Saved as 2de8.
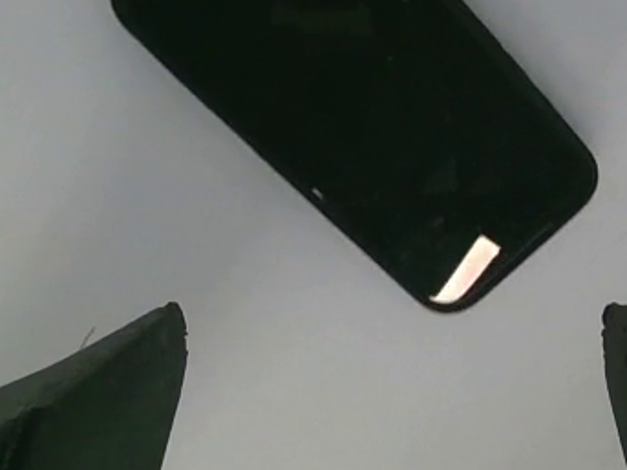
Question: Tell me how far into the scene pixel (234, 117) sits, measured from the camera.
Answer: 22.0 cm

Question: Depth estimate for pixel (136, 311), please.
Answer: 24.6 cm

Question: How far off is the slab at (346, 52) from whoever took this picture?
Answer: 21.3 cm

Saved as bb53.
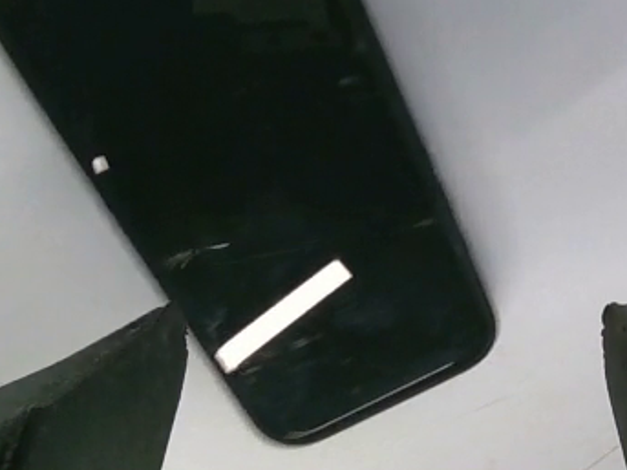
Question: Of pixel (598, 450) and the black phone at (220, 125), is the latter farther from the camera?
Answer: No

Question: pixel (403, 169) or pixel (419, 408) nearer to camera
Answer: Pixel (403, 169)

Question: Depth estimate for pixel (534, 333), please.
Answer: 20.5 cm

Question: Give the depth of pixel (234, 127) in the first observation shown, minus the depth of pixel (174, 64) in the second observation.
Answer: 5.4 cm

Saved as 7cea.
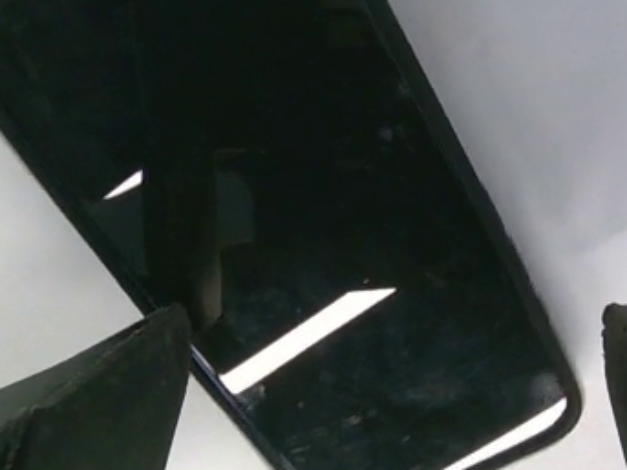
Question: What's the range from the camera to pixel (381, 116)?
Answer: 14.1 cm

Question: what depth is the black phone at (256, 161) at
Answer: 14.6 cm

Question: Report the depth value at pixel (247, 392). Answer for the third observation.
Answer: 17.2 cm

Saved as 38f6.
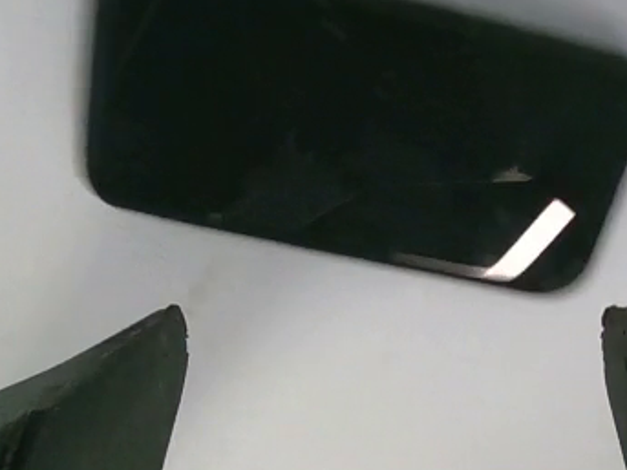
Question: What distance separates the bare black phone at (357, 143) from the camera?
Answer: 20.0 cm

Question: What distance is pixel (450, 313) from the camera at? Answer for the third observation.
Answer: 16.0 cm

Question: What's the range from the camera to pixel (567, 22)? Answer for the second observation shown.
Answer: 17.0 cm

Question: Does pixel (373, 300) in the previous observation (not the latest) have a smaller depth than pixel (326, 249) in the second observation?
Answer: Yes

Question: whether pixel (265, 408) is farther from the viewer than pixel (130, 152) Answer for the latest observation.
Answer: Yes

